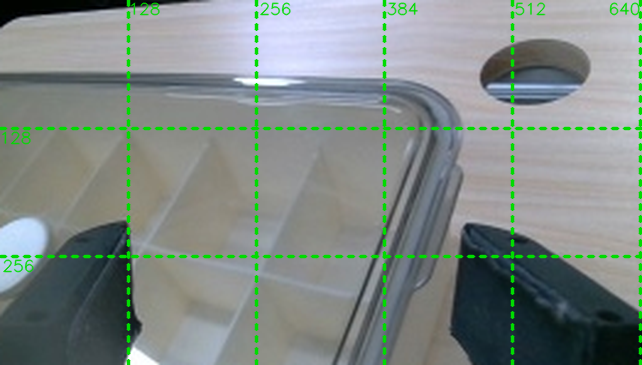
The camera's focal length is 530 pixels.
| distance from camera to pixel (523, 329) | 8 centimetres |
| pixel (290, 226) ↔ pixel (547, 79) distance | 17 centimetres |
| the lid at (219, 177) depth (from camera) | 25 centimetres |
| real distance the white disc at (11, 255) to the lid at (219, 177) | 10 centimetres |
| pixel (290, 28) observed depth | 39 centimetres |
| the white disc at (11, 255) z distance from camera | 19 centimetres |
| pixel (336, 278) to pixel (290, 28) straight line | 21 centimetres |
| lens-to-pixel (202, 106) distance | 24 centimetres |
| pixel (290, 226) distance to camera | 21 centimetres |
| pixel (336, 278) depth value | 24 centimetres |
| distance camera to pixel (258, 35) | 39 centimetres |
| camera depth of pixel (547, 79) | 30 centimetres |
